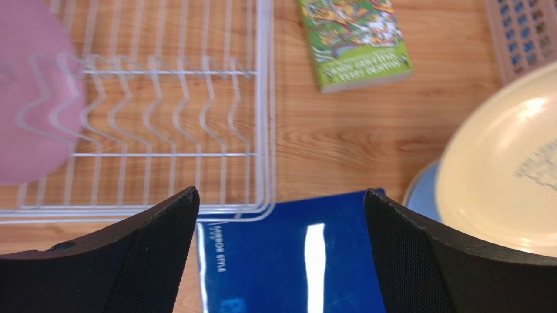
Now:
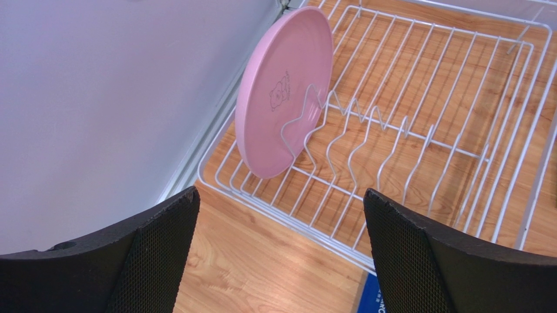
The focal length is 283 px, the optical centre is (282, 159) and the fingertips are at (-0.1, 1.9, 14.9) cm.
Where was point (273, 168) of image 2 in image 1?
[42, 165]
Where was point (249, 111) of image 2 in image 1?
out of view
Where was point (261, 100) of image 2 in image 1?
out of view
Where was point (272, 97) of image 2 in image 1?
out of view
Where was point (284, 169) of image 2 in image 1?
[62, 161]
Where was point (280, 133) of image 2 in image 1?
[21, 124]
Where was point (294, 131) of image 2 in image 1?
[50, 115]
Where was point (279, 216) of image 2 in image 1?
[80, 214]
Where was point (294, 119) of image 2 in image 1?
[33, 102]
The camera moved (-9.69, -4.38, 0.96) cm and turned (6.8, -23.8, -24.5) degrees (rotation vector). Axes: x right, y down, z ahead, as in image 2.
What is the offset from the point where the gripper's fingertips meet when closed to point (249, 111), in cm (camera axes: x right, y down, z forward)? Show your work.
Same point in image 1: out of view, so can't triangulate
Depth by eye ≈ 27.9 cm
Right of the camera = (x - centre x) × depth / focal length = (249 - 282) × 27.9 / 283 = -3.3 cm
Down from the camera = (y - centre y) × depth / focal length = (111 - 159) × 27.9 / 283 = -4.7 cm
From the fingertips = (right, down, depth) - fingertips = (-3.3, -4.7, 27.9) - (-0.1, 1.9, 14.9) = (-3.2, -6.6, 13.0) cm
Between the fingers? no
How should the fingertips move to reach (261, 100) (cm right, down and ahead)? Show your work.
Same point in image 1: out of view, so can't triangulate
Depth by eye ≈ 29.6 cm
Right of the camera = (x - centre x) × depth / focal length = (261 - 282) × 29.6 / 283 = -2.2 cm
Down from the camera = (y - centre y) × depth / focal length = (100 - 159) × 29.6 / 283 = -6.2 cm
From the fingertips = (right, down, depth) - fingertips = (-2.2, -6.2, 29.6) - (-0.1, 1.9, 14.9) = (-2.1, -8.1, 14.7) cm
Between the fingers? no
